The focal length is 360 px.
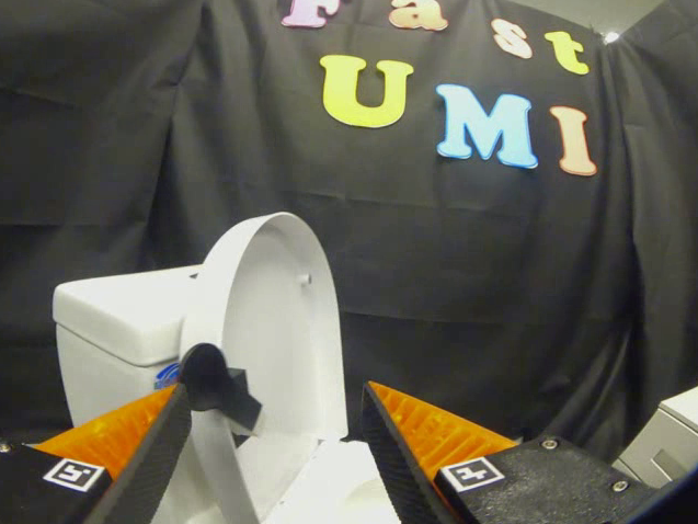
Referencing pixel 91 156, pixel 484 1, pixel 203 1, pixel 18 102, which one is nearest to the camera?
pixel 18 102

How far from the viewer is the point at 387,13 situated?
3.700 ft

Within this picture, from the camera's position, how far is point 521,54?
1.111 metres

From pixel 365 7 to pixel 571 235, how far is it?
1281mm

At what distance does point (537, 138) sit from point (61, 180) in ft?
4.931

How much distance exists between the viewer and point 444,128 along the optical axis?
1102mm

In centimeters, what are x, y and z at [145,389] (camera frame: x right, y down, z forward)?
(-13.0, 10.1, 19.6)

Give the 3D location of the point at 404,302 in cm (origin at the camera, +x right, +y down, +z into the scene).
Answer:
(17.3, 14.0, 108.3)

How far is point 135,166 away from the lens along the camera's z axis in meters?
0.906

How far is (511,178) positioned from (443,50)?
620 mm

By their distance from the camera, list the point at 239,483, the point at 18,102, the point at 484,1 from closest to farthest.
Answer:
the point at 239,483
the point at 18,102
the point at 484,1

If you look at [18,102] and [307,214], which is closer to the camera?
[18,102]

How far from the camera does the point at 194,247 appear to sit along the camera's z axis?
1.037 m

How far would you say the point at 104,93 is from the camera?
0.744 m

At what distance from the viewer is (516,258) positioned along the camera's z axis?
107.6 cm

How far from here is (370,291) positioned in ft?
3.565

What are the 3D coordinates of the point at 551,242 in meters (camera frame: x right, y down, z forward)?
(0.689, -0.061, 1.074)

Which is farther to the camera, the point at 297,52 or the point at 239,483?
the point at 297,52

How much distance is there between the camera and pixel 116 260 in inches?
34.82

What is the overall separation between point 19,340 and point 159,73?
3.409ft

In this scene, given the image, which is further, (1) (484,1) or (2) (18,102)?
(1) (484,1)

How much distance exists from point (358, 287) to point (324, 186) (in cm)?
37.2

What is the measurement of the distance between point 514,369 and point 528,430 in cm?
35.6
